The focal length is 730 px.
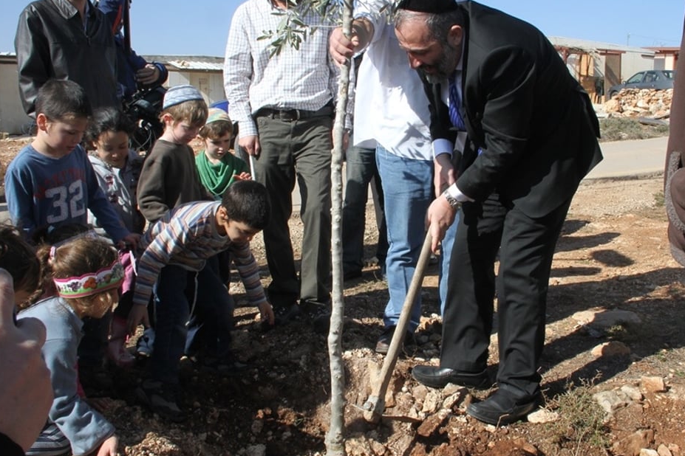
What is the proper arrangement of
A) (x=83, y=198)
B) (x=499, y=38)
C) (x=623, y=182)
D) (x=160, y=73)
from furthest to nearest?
1. (x=623, y=182)
2. (x=160, y=73)
3. (x=83, y=198)
4. (x=499, y=38)

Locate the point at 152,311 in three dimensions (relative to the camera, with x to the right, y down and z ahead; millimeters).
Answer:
(-989, 437, 3867)

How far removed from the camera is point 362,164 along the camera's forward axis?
17.3ft

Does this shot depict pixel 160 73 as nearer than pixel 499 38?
No

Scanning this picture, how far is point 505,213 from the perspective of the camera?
3.42 meters

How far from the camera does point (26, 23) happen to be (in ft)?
13.5

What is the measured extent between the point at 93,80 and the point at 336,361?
2.47m

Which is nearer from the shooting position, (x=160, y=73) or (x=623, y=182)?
(x=160, y=73)

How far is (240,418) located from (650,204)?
6019mm

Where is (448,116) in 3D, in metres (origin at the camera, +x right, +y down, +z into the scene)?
(0.53, -0.56, 3.61)

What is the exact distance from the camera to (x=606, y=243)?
6593 millimetres

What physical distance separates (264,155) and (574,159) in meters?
1.95

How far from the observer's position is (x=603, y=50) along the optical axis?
37.9 meters

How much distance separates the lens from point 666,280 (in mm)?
5276

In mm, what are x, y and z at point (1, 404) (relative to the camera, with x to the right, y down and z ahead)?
(-568, 295, 1250)

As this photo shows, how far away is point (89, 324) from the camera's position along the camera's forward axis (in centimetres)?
354

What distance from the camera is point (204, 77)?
2790 cm

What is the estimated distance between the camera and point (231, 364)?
3940mm

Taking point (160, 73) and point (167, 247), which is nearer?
point (167, 247)

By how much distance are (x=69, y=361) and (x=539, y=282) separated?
201 centimetres

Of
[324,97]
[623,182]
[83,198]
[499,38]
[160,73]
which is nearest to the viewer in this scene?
[499,38]

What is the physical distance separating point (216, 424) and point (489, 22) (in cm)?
227

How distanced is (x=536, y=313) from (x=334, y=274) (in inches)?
39.5
